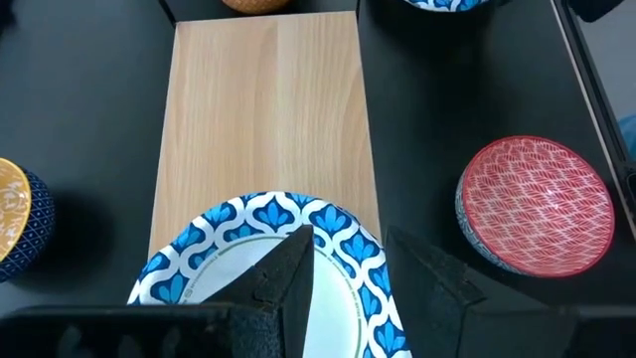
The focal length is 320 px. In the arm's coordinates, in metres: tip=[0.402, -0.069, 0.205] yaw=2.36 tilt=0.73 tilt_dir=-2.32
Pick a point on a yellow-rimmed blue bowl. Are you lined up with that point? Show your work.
Yellow-rimmed blue bowl: pixel (27, 212)
Spot straight below the gripper: (340, 277)
Error right in the image ≈ -0.263 m
Error up in the image ≈ 0.053 m
Image right, in the arm's axes = (cos(yaw), sin(yaw)) = (cos(2.36), sin(2.36)) = (-0.710, 0.704)
Image up, in the arm's axes = (-sin(yaw), cos(yaw)) = (-0.704, -0.710)
Move = error right × image right + error up × image up = -0.263 × (-0.710, 0.704) + 0.053 × (-0.704, -0.710) = (0.149, -0.223) m
Goal = tip + move = (0.402, -0.069) + (0.149, -0.223) = (0.551, -0.292) m
Length of the move = √(0.149² + (-0.223)²) = 0.268 m
Lined up (within 0.02 m)? 0.268 ≥ 0.02, so no
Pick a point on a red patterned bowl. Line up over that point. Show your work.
Red patterned bowl: pixel (535, 209)
Spot straight below the gripper: (340, 277)
Error right in the image ≈ 0.190 m
Error up in the image ≈ 0.067 m
Image right, in the arm's axes = (cos(yaw), sin(yaw)) = (cos(2.36), sin(2.36)) = (-0.710, 0.704)
Image up, in the arm's axes = (-sin(yaw), cos(yaw)) = (-0.704, -0.710)
Move = error right × image right + error up × image up = 0.190 × (-0.710, 0.704) + 0.067 × (-0.704, -0.710) = (-0.182, 0.086) m
Goal = tip + move = (0.402, -0.069) + (-0.182, 0.086) = (0.220, 0.017) m
Length of the move = √((-0.182)² + 0.086²) = 0.201 m
Lined up before moving (within 0.02 m)? 0.201 ≥ 0.02, so no
